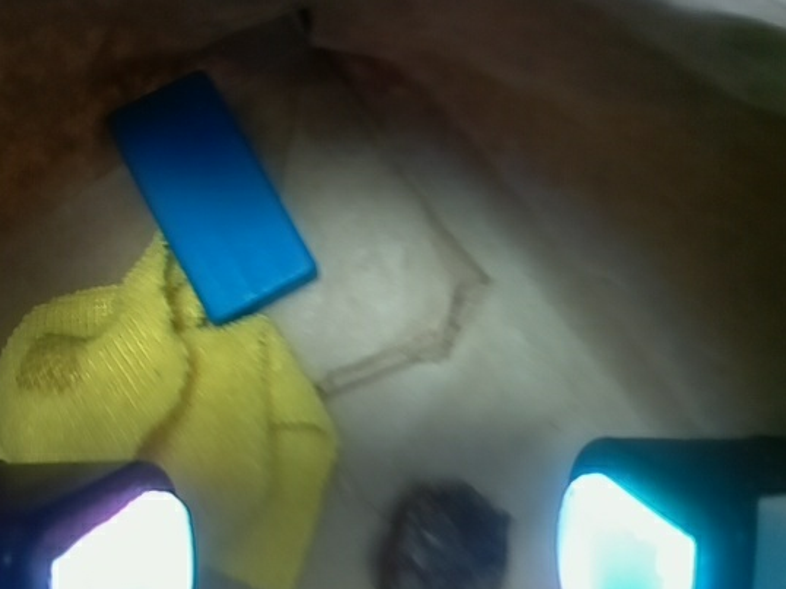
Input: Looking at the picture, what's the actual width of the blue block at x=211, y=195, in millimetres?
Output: ~29 millimetres
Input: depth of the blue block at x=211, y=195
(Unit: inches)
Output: ~4.7 inches
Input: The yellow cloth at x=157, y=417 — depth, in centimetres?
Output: ~9.9 centimetres
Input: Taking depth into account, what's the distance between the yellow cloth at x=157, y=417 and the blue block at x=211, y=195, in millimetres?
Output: ~55 millimetres
